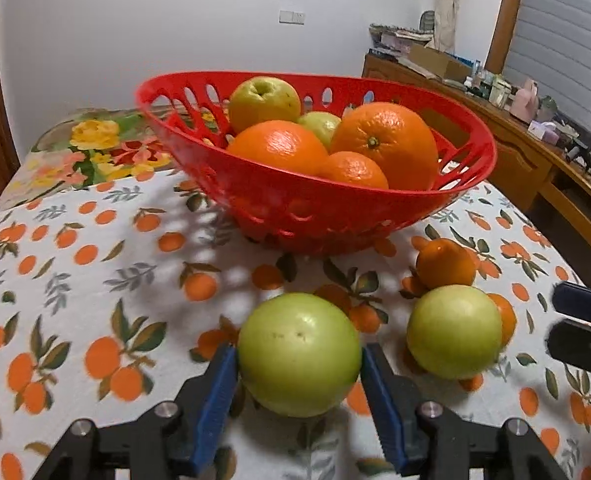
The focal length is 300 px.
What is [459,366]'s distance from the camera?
0.401 ft

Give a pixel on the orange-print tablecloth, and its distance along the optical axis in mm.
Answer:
(56,314), 147 mm

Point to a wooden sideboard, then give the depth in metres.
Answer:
[550, 181], 0.892 metres

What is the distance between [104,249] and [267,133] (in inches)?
5.67

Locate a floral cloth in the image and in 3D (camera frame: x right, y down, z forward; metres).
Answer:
(96, 147), at (-0.690, -0.343, 0.856)

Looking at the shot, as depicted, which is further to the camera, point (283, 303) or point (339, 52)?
point (339, 52)

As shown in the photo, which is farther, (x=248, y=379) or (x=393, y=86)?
(x=393, y=86)

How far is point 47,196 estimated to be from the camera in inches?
23.22

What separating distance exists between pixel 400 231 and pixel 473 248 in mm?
73

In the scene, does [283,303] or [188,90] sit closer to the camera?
[283,303]

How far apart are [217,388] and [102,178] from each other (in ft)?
2.88

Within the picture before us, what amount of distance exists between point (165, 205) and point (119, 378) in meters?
0.15

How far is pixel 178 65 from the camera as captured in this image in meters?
1.61

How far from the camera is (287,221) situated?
0.15 metres

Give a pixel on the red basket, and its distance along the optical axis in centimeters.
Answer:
[304, 220], 14.3 centimeters

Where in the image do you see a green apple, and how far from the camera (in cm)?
(298, 353), 9.6 cm

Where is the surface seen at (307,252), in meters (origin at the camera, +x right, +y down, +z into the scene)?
(0.008, 0.008, 0.201)

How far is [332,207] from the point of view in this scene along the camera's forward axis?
0.413ft

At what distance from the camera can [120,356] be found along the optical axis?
0.14 meters

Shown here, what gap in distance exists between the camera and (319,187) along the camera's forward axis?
11.2 cm

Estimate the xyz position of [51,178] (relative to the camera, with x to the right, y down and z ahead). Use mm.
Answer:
(-717, -206, 666)

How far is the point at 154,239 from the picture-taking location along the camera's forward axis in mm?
207
